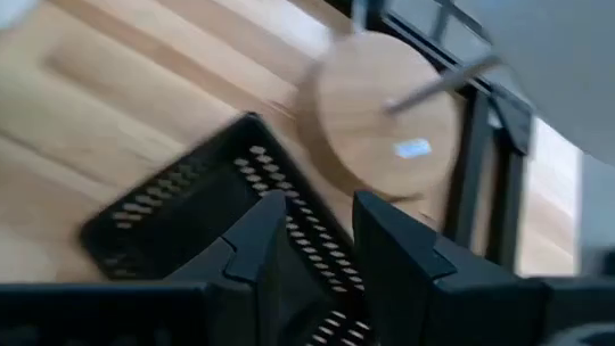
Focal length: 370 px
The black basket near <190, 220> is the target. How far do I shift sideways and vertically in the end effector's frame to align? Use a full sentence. To line the gripper up with the black basket near <190, 220> in its own frame, it should move 73 millimetres to the left and 78 millimetres down.
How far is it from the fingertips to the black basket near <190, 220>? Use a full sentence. Measured at the fingertips, my distance to the black basket near <190, 220> is 156 millimetres.
